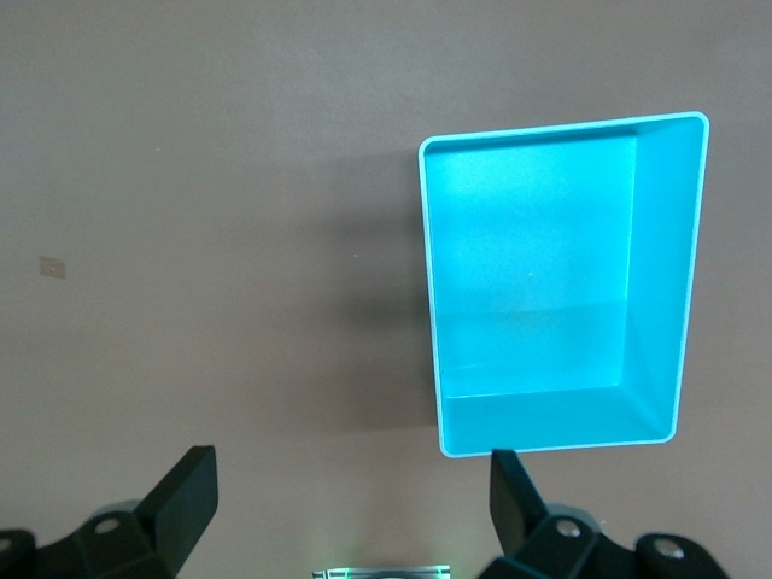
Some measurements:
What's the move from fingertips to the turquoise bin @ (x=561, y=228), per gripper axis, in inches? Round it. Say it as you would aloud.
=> right eight inches, up three inches and forward fourteen inches
